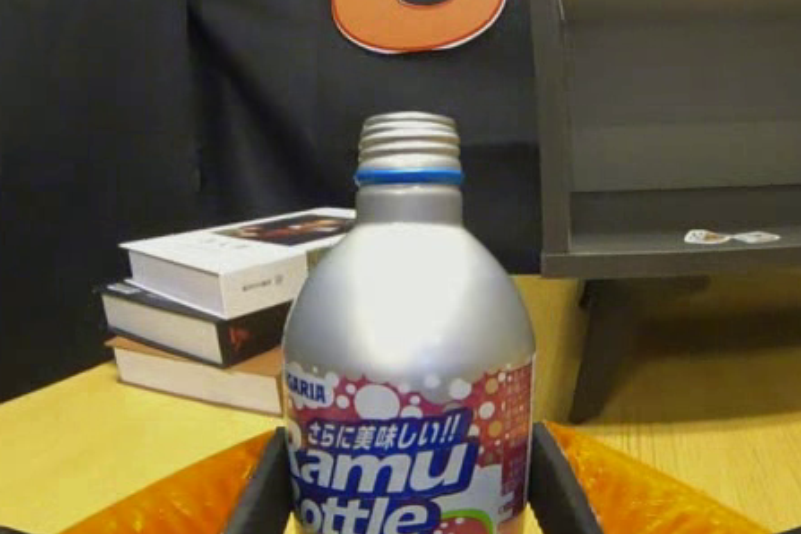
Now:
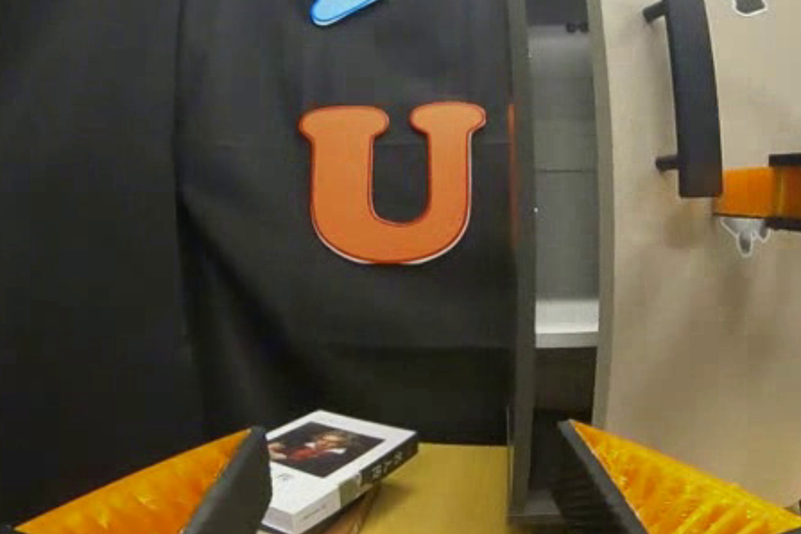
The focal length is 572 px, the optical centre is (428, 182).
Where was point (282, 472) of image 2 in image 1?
[248, 243]
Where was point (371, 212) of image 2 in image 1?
out of view
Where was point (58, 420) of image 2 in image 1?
[42, 255]
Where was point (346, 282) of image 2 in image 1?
[370, 75]
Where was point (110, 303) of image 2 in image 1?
[110, 123]
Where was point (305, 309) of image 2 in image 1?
[326, 118]
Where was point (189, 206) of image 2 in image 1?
[203, 25]
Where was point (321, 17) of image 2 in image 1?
out of view
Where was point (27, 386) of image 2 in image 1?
[10, 213]
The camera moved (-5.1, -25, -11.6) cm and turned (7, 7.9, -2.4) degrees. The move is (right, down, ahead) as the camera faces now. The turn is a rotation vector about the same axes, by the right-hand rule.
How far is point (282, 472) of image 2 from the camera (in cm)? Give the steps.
Same point in image 1: (248, 243)
Lens distortion: too large to triangulate
Depth by eye ≈ 52.7 cm
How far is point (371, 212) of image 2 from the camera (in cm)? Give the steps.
Same point in image 1: out of view, so can't triangulate
Depth by eye ≈ 89.0 cm
